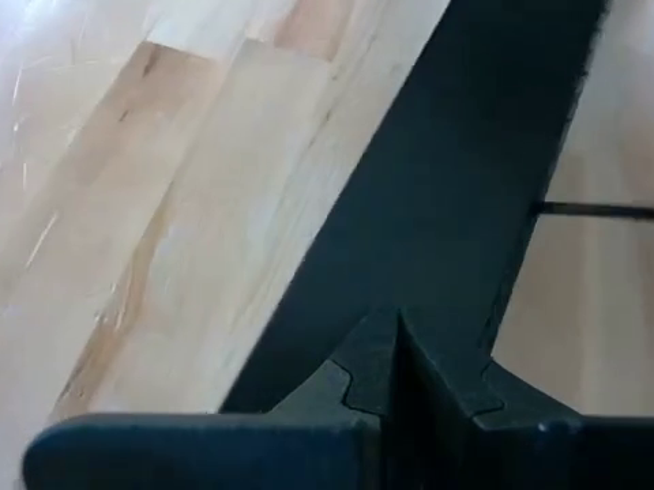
The distance between the camera and pixel (29,219) comes out to 172 mm.
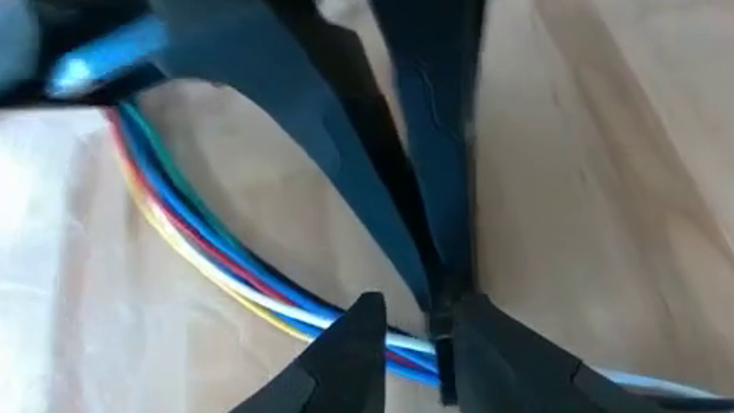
The distance between the camera and pixel (126,314) comes out to 156 mm.
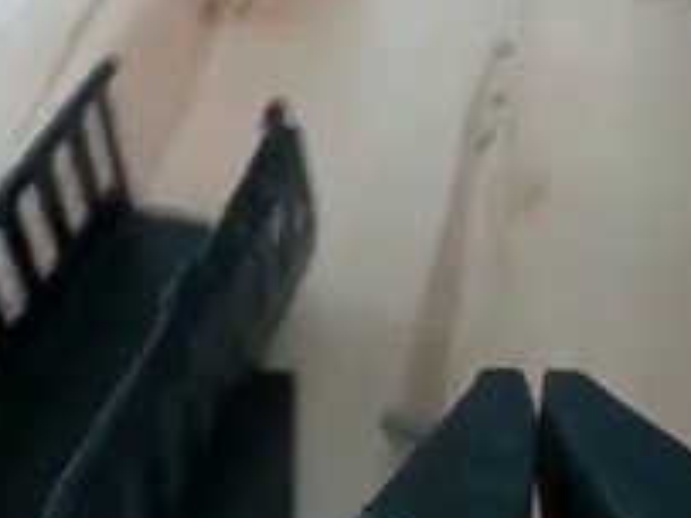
The distance between the camera and pixel (410,349) comes out to 272 mm.
